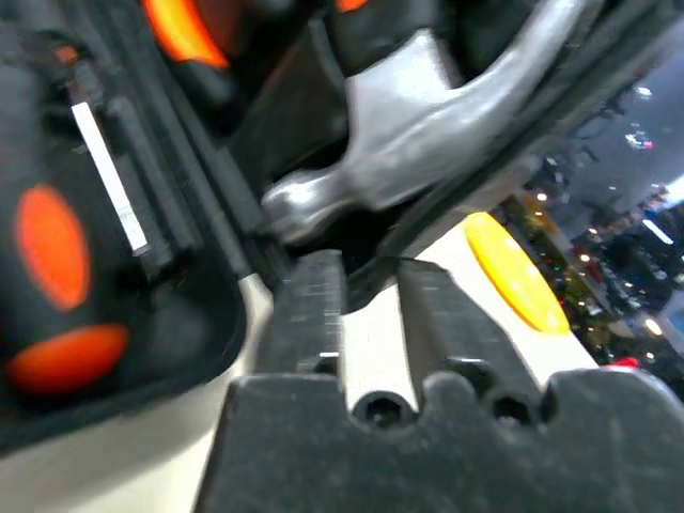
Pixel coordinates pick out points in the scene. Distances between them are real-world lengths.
Measure pixel (388, 226) to pixel (161, 188), straight line. A rough figure will do.
Answer: About 7 centimetres.
Where along the depth axis is pixel (83, 353), counting from the camera? A rough figure will do.
Answer: That's 9 centimetres.
How far is pixel (161, 188) from me, looking through this camera? A rough figure will do.
Answer: About 13 centimetres.
